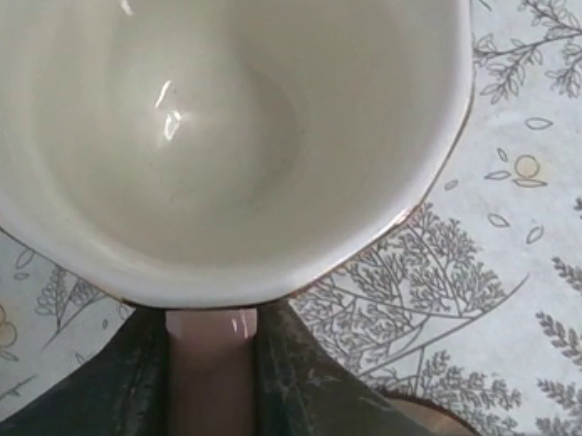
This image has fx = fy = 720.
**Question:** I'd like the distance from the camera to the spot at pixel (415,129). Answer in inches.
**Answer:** 4.3 in.

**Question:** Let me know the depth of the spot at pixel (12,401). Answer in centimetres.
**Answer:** The camera is 21.9 cm from the spot at pixel (12,401).

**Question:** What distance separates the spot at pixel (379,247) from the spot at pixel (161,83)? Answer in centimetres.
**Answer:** It's about 10.6 cm.

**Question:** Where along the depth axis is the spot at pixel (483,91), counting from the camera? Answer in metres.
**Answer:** 0.233 m.

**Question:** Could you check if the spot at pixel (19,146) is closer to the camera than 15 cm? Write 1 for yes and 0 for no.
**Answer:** 1

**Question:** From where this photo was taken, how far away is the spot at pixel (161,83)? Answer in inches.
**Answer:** Maybe 5.7 in.

